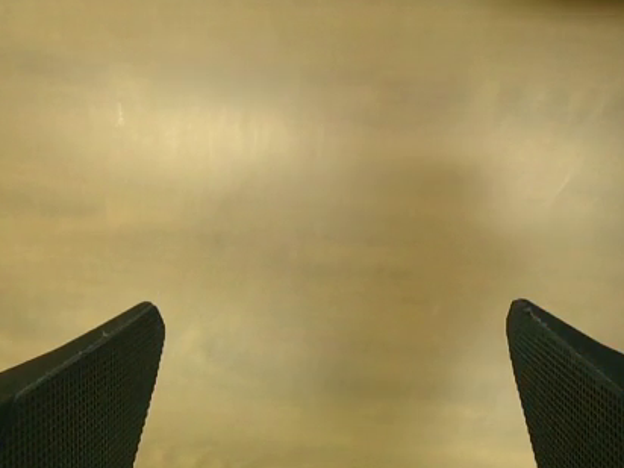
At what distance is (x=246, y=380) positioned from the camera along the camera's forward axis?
0.33m

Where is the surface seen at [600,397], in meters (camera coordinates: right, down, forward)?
(0.046, 0.026, 0.090)

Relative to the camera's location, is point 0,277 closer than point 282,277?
No

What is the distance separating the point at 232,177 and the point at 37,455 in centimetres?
24.5

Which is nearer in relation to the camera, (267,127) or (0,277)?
(267,127)

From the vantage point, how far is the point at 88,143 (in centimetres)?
34.9

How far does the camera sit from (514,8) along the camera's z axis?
293 millimetres

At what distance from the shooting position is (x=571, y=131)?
0.29 m

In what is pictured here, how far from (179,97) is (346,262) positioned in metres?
0.13

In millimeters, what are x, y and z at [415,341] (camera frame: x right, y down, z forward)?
(55, 57, 312)

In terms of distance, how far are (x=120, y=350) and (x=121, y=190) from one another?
23.4 cm

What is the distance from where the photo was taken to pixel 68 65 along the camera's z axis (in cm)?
34.9

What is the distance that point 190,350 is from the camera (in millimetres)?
341

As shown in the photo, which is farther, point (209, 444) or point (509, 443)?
point (209, 444)

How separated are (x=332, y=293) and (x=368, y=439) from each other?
8.2cm

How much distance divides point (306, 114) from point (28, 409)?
0.812 feet

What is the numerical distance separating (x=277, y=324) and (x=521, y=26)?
0.661ft

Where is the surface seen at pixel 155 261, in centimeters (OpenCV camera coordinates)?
(-8.8, 1.5, 34.3)

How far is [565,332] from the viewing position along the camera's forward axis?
0.379ft

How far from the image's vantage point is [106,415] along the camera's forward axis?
4.70 inches

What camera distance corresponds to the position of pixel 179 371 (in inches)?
13.50
